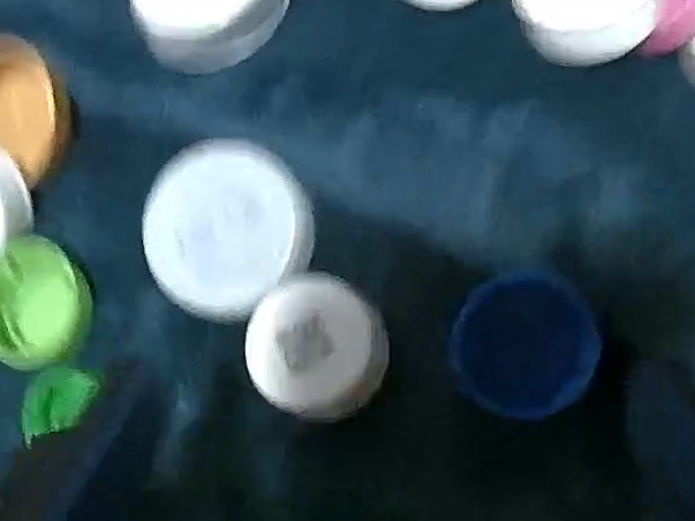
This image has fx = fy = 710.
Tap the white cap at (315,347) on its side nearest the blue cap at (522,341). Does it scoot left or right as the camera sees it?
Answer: left
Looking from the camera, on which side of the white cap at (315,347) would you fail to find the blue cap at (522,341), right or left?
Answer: left
